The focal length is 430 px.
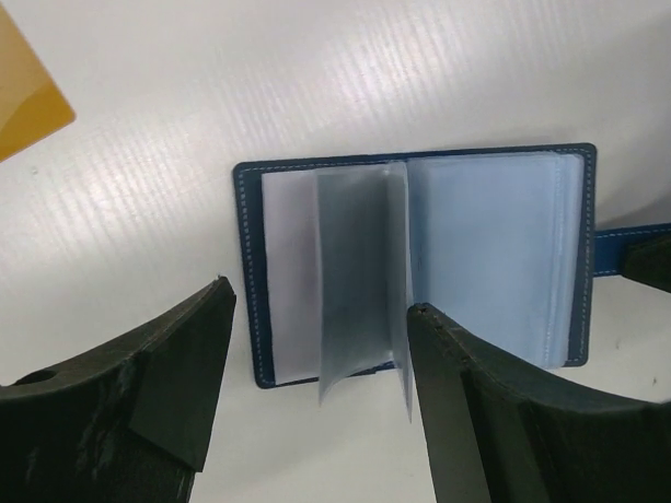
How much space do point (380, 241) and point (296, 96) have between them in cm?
7.2

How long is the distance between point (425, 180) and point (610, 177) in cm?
10.0

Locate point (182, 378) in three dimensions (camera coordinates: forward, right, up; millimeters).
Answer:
(105, -38, -32)

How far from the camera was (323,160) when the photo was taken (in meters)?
0.19

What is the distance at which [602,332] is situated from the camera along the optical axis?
22.7cm

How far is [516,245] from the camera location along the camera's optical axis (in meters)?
0.19

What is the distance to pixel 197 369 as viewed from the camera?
0.383 feet

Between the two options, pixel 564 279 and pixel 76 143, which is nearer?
pixel 76 143

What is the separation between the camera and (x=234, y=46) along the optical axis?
176 millimetres

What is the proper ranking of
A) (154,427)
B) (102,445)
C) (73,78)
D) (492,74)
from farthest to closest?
1. (492,74)
2. (73,78)
3. (154,427)
4. (102,445)

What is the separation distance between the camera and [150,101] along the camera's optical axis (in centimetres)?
17.5

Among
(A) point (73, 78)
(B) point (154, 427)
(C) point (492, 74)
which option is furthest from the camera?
(C) point (492, 74)

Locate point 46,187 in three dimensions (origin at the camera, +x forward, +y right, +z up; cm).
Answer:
(17.5, -11.9, 2.6)

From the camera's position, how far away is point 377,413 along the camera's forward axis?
216 mm

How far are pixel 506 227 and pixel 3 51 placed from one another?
0.22 meters

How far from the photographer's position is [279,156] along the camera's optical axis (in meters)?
0.19

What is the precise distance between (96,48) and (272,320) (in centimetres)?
13.3

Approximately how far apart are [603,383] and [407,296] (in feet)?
0.45

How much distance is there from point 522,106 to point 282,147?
11.2 cm

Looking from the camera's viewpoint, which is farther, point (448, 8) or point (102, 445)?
point (448, 8)

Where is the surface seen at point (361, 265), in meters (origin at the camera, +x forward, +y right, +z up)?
(0.189, 0.012, -0.006)

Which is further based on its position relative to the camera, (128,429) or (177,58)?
(177,58)

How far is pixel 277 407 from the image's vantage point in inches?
8.16
